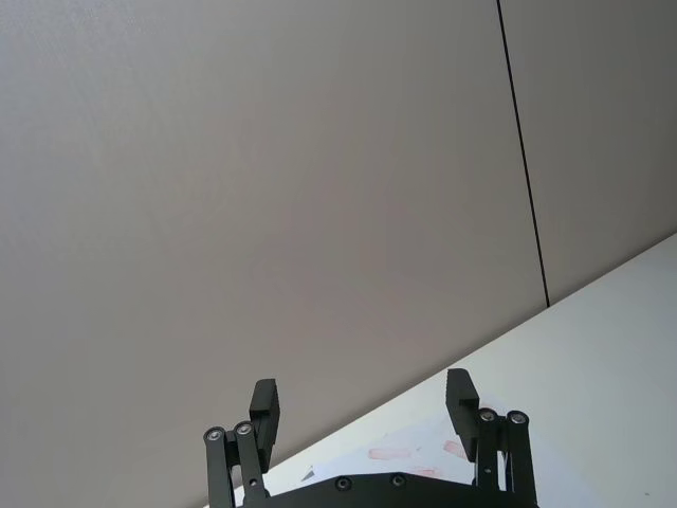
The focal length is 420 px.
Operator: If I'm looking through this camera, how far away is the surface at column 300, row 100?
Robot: 15.8 inches
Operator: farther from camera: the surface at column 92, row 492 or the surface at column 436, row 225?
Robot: The surface at column 436, row 225
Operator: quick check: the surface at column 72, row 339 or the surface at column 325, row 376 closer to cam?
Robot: The surface at column 72, row 339
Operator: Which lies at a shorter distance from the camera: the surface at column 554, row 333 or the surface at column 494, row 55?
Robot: The surface at column 554, row 333
